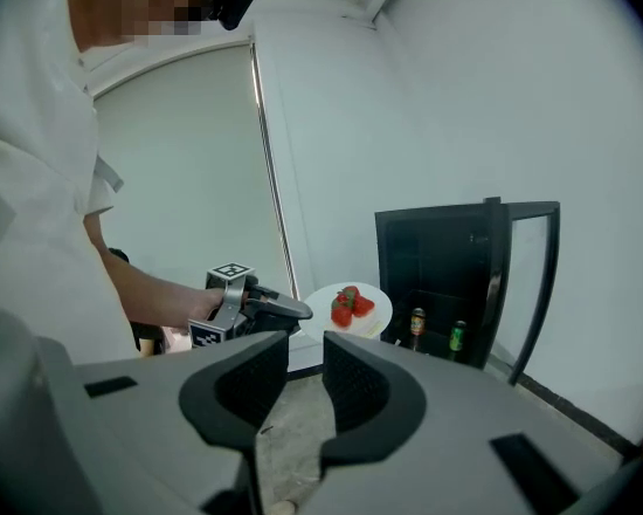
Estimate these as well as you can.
Input: Depth estimate for the drawn pale blind located at (180,185), please. Use cm.
Output: I'd say 90.2 centimeters.
Input: What is the depth value of the point at (391,151)? Use cm.
Output: Close to 101.0 centimeters.
Input: What's the straight distance from the point at (175,262) over to the drawn pale blind located at (180,185)? Use cm.
Output: About 52.6 centimeters.
Input: how far is the point at (316,286) from the point at (244,396) in real life
Use cm.
Output: roughly 98.7 centimeters
Input: the depth at the point at (316,286)? Use cm.
Output: Around 104.9 centimeters.
Input: Could you estimate how far the point at (175,262) is from the camera? Use cm.
Output: 98.6 centimeters or so.
Input: Which one is more in the foreground, the point at (244,396) or the point at (323,402)?
Output: Pretty sure it's the point at (244,396).
Input: Determine the distance from the point at (388,200) to the point at (315,158). Use cm.
Output: Just about 52.5 centimeters.
